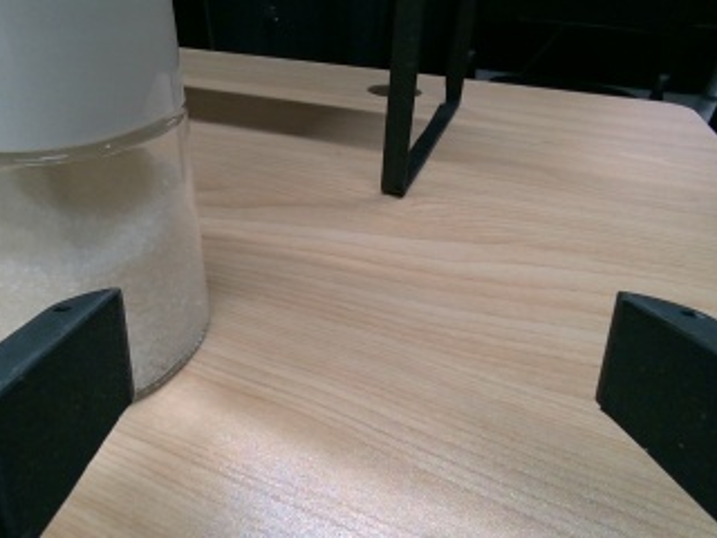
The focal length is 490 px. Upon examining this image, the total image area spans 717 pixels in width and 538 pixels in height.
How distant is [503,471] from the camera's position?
0.165 m

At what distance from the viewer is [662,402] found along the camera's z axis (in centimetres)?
8.3

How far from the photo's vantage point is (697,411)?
0.252 ft

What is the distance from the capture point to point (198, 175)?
0.346 meters

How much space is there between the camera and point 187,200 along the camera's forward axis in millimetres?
169
